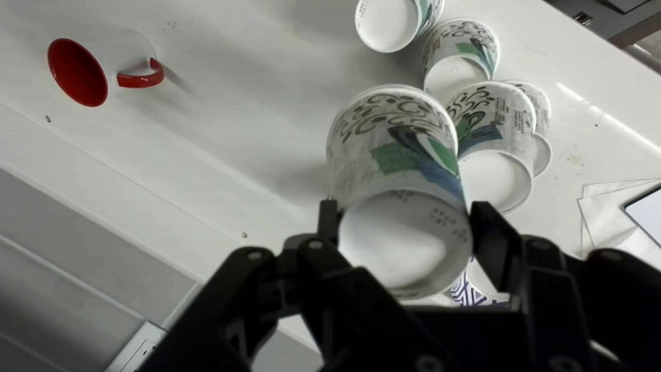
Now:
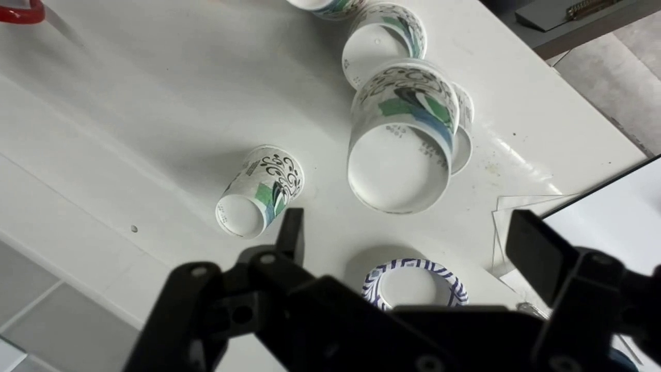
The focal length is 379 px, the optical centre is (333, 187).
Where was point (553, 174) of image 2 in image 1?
[642, 159]
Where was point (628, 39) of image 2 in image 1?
out of view
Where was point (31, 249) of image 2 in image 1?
[172, 260]
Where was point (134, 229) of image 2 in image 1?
[244, 235]
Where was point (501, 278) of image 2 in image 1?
hidden
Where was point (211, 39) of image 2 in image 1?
[298, 72]
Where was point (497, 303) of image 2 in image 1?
hidden
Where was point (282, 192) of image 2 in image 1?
hidden
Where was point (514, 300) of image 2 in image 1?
hidden
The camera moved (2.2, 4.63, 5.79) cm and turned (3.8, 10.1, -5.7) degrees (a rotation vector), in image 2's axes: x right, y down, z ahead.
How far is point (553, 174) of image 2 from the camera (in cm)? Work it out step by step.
In image 1: (642, 159)
Lens distortion: small
Corrected for the turn = (642, 159) rotated by (-3.8, -10.1, 5.7) degrees = (544, 210)
Shift in y = 210 - 174 = 36 px
Pixels from centre = 210 - 187 = 23 px
Depth = (focal length · move down - pixels from centre · move ahead) / shift = (379 · 4.63 - 23 · 5.79) / 36 = (1754.77 - 133.17) / 36 = 1621.6 / 36 = 45.0 cm
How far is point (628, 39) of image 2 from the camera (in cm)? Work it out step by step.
In image 1: out of view, so can't triangulate
Depth ≈ 109.6 cm
